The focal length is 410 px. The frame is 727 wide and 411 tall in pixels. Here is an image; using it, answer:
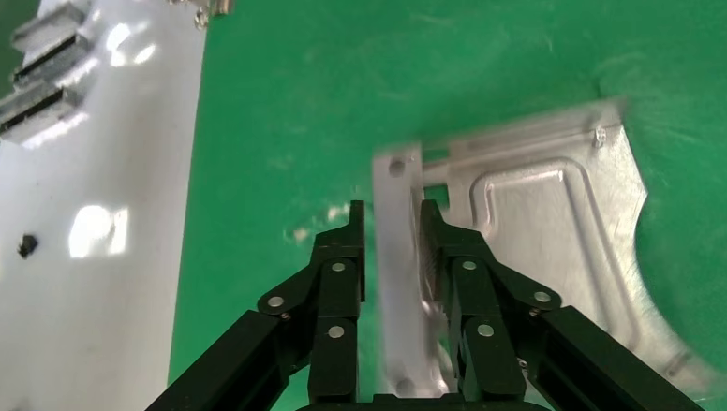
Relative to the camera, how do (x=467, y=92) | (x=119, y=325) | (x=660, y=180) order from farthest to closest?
(x=119, y=325) > (x=467, y=92) > (x=660, y=180)

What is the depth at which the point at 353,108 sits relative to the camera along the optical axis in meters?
0.245

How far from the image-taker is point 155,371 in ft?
1.212

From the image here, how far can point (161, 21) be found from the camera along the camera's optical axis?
0.521 meters

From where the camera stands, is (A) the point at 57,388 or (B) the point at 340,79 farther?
(A) the point at 57,388

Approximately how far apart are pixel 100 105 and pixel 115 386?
1.099ft

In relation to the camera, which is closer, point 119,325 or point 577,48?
point 577,48

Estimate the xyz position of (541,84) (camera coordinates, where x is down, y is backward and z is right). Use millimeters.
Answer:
(-62, -208, 92)

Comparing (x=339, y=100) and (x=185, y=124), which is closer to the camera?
(x=339, y=100)

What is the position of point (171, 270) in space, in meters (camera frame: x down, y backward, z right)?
(0.063, -0.394, -0.185)

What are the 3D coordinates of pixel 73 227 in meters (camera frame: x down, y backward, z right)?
(0.025, -0.464, -0.332)

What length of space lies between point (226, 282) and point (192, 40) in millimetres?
371

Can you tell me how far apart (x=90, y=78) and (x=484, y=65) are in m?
0.533

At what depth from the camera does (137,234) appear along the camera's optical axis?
1.392 feet

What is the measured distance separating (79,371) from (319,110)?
14.65 inches

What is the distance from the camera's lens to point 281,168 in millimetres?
248

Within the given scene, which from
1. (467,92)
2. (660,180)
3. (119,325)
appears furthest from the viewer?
(119,325)

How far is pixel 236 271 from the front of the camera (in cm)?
23.7

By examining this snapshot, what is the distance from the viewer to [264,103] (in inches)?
10.53

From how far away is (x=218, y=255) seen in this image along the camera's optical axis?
0.244 metres

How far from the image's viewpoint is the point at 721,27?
18.9cm

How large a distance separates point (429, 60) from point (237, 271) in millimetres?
166

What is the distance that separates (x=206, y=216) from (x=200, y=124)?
0.226 feet
